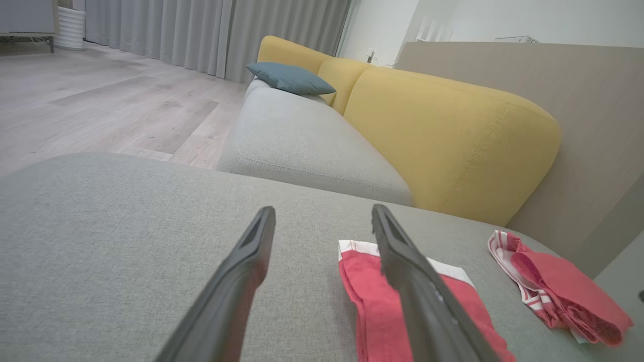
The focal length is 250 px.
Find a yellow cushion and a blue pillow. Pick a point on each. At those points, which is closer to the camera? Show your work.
Yellow cushion: pixel (468, 140), depth ≈ 65.9 cm
Blue pillow: pixel (289, 78), depth ≈ 158.8 cm
Comparison: 65.9 < 158.8
Closer to the camera: yellow cushion
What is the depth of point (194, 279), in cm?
22.2
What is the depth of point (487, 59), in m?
1.020
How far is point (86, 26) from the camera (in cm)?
280.9
